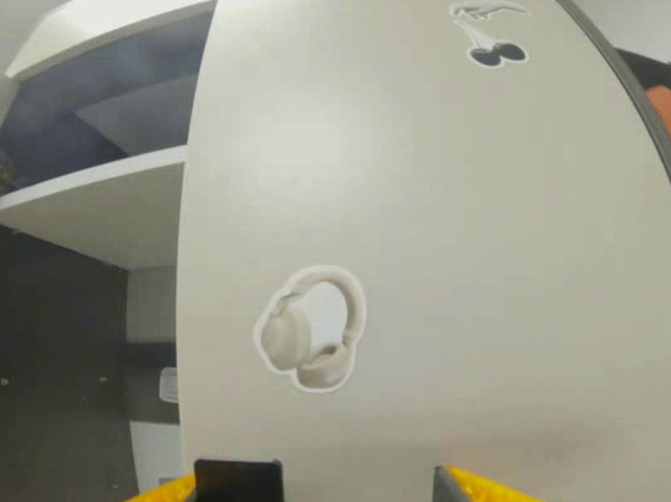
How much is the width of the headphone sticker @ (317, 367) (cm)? Width-wise, the headphone sticker @ (317, 367) comes in at 4.1 cm.
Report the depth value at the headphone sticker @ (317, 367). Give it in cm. From where the picture was taken, the headphone sticker @ (317, 367) is about 15.3 cm away.
